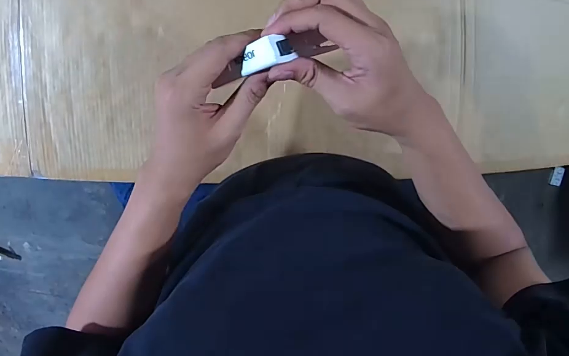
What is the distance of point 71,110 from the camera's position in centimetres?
43.6

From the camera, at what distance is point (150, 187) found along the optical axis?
32.8cm

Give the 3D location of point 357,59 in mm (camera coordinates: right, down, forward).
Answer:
(53, -81, 255)

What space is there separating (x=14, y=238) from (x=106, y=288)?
49.28 inches

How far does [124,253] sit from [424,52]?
0.441 metres

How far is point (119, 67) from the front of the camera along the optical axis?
1.400 ft

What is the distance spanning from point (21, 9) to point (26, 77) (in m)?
0.095

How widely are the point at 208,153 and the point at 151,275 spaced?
0.496 feet

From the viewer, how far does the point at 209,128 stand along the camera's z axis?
296 millimetres

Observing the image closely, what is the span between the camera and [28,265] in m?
1.281

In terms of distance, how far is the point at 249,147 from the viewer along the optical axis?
0.486 m

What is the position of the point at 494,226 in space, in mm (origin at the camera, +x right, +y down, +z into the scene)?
(232, 60, 368)

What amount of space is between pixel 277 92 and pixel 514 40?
1.266 feet

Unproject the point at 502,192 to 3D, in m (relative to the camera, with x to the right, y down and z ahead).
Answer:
(0.956, 0.098, 1.460)

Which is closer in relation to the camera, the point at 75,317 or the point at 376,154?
the point at 75,317

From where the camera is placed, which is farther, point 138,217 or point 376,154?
point 376,154

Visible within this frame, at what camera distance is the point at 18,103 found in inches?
16.55

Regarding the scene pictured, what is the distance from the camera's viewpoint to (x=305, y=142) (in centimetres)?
48.2

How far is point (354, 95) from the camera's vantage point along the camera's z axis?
0.904 ft

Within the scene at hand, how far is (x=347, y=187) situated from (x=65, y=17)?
15.83 inches
